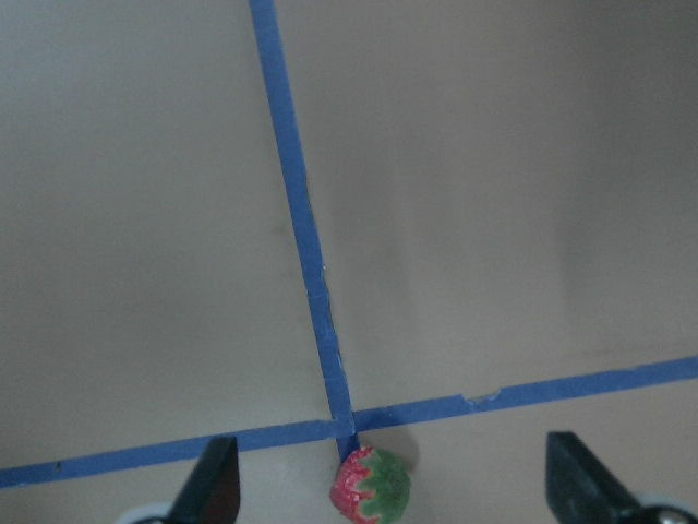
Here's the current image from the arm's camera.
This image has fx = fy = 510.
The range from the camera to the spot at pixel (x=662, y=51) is 199 millimetres.
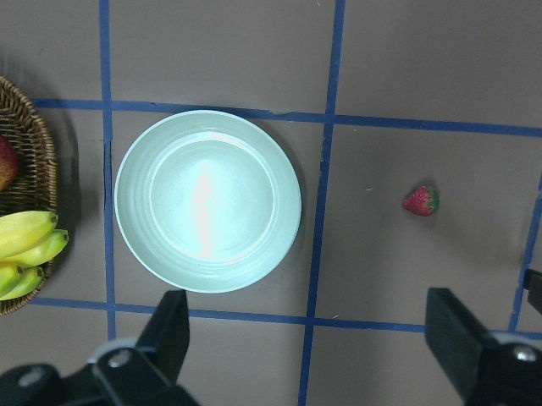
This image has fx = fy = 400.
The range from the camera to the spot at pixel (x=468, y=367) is 112 millimetres.
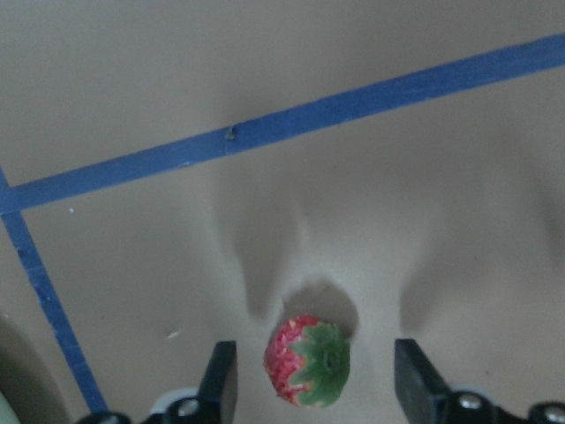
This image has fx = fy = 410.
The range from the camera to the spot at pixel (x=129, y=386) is 186 millimetres.
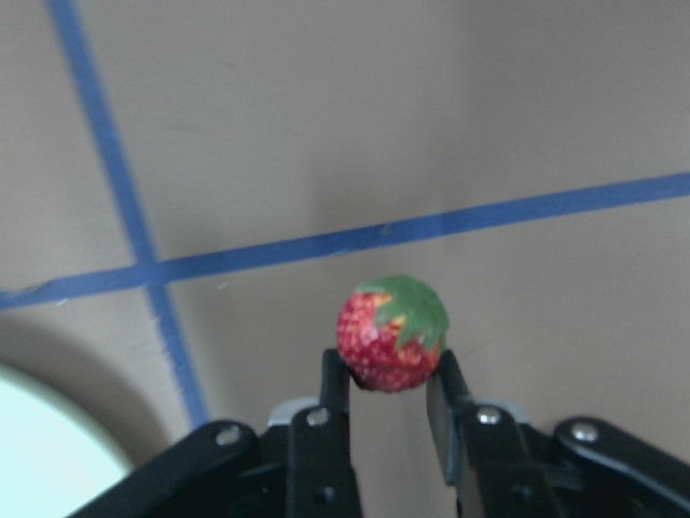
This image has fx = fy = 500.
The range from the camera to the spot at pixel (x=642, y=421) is 228 millimetres.
